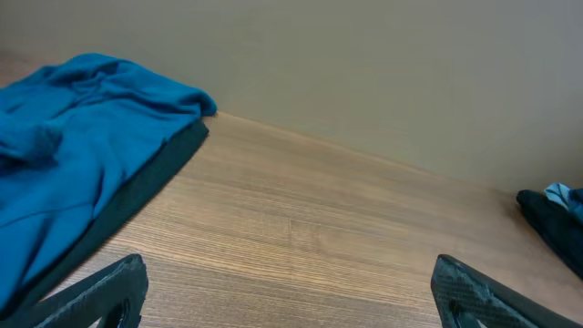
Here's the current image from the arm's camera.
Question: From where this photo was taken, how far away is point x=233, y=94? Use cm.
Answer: About 57.7 cm

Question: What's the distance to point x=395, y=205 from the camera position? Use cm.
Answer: About 51.1 cm

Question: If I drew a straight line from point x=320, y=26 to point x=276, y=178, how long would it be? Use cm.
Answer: About 27.8 cm

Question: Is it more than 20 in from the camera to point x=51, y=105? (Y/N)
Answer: N

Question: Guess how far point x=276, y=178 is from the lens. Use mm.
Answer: About 458 mm

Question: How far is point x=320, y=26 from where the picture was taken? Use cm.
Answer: About 51.6 cm

